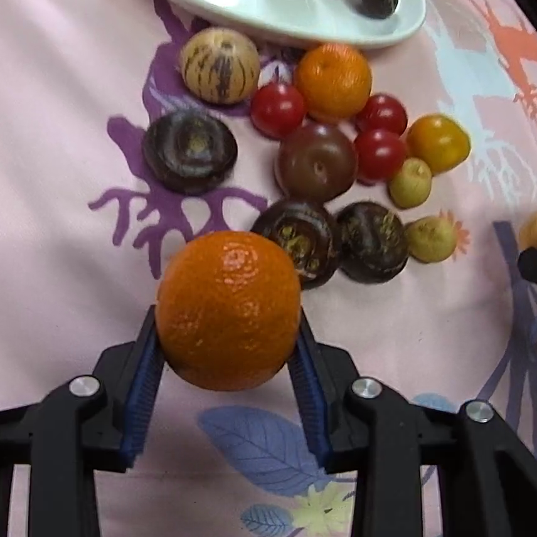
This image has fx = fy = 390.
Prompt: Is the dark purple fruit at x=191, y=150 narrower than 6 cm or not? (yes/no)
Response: Yes.

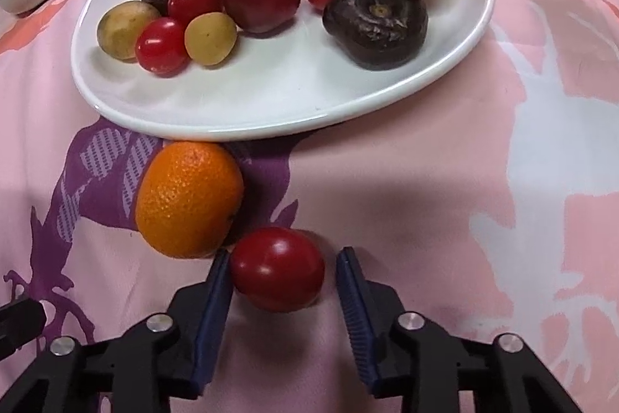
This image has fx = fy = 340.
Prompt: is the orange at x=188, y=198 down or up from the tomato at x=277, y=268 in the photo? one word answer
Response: Up.

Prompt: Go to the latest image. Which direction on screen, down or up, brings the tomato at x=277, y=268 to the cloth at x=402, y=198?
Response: Up.

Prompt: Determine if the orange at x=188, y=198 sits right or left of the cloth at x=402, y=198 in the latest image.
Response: Left.

